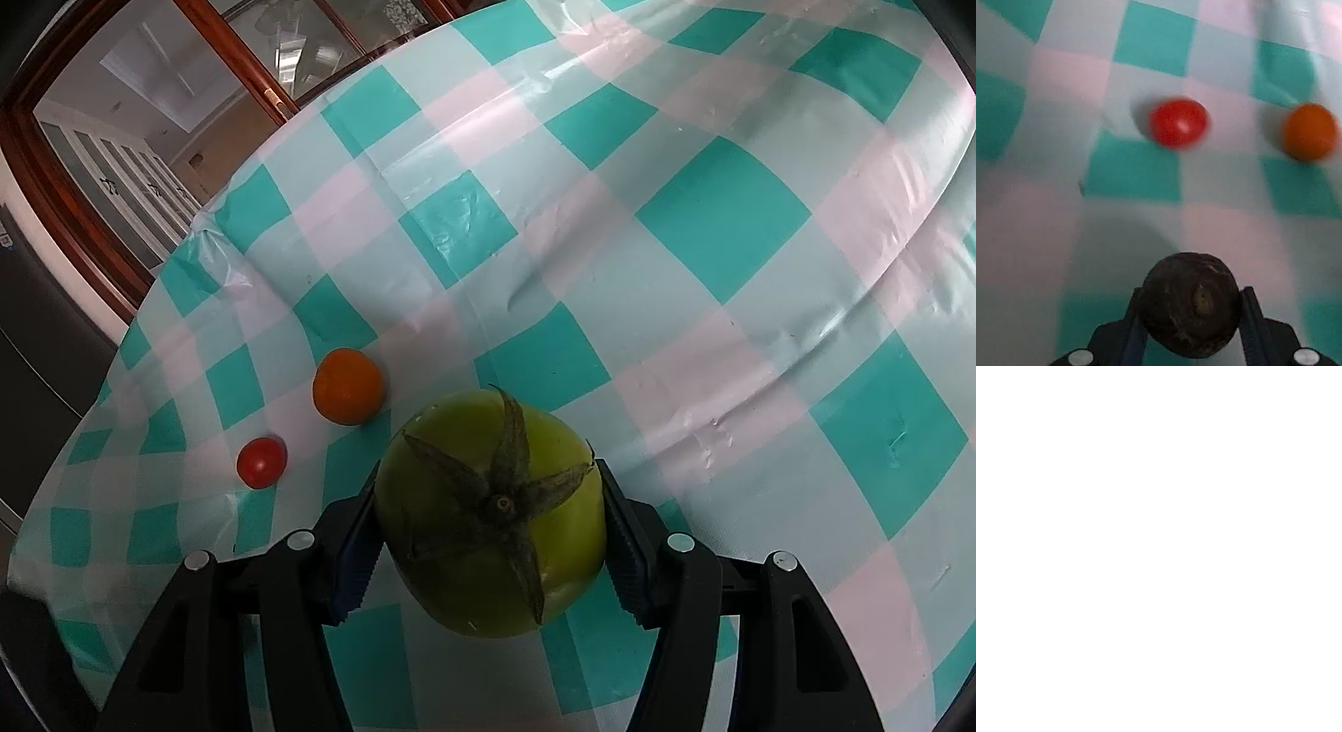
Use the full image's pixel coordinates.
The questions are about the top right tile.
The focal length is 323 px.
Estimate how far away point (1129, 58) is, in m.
0.205
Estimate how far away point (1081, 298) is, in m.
0.126
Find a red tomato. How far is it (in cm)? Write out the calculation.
Position in the image: (1177, 122)
Edges: (1178, 97), (1178, 149)
Apparent span = 149 - 97 = 52 px
True span ≈ 3.3 cm
Depth = focal length × true span / apparent span = 323 × 3.3 / 52 = 20.5 cm
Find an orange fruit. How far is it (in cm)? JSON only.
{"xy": [1310, 131], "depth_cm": 20.6}
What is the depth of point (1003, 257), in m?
0.126
